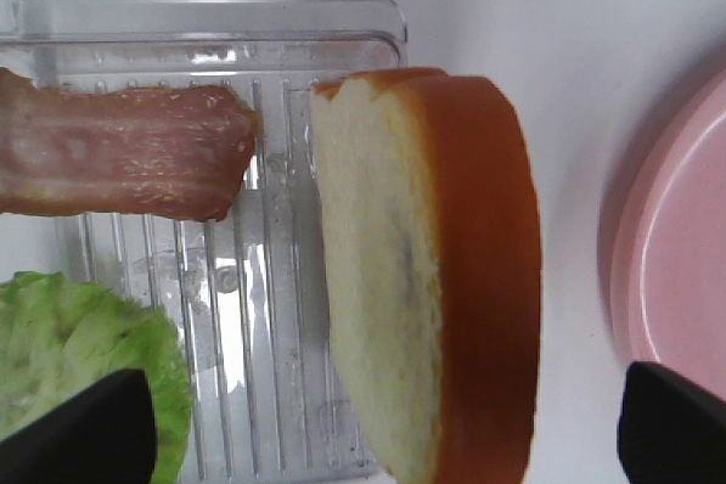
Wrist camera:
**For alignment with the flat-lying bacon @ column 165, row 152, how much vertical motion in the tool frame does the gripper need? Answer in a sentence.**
Shift 2.8 cm up to line up.

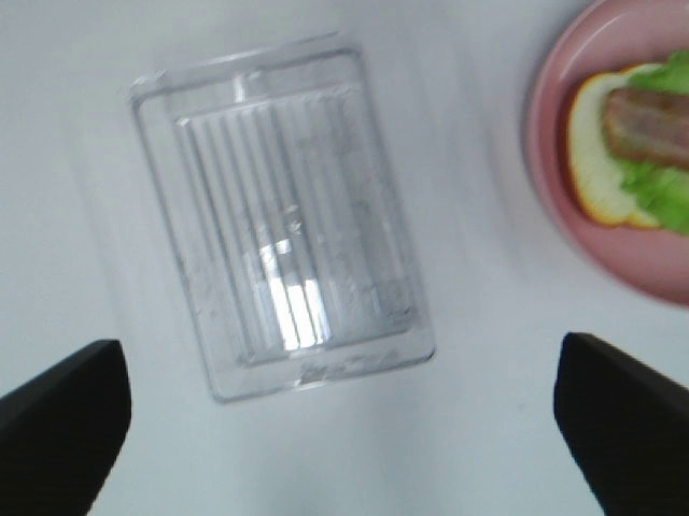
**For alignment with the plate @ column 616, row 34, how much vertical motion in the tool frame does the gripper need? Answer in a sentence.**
Shift 7.0 cm up to line up.

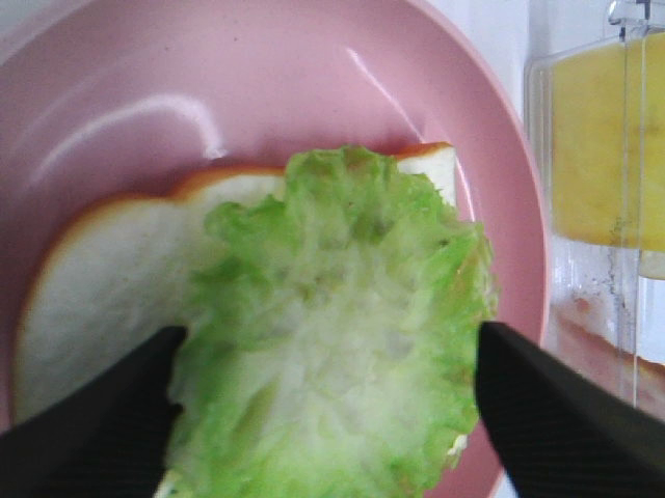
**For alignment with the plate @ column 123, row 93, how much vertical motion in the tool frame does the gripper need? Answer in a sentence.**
Shift 5.8 cm up to line up.

